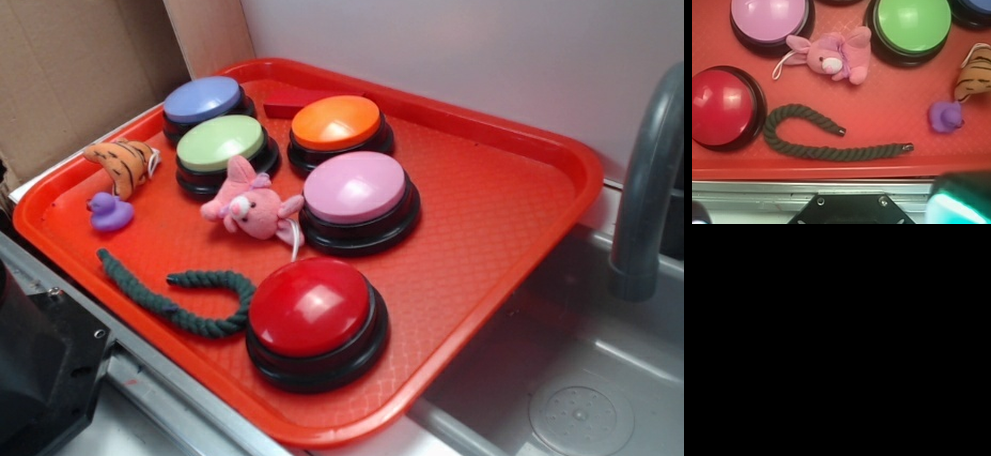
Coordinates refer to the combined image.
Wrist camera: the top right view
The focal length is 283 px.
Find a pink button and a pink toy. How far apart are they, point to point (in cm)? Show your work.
Pink button: at (770, 4), depth ≈ 25.7 cm
Pink toy: at (835, 55), depth ≈ 26.2 cm
Gap in the image plane ≈ 7.6 cm
Depth gap = 26.2 − 25.7 = 0.5 cm
Total distance = √(gap in the image plane² + depth gap²) = √(7.6² + 0.5²) = 7.6 cm
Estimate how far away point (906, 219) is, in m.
0.270
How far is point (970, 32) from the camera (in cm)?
29.4
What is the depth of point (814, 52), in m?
0.264
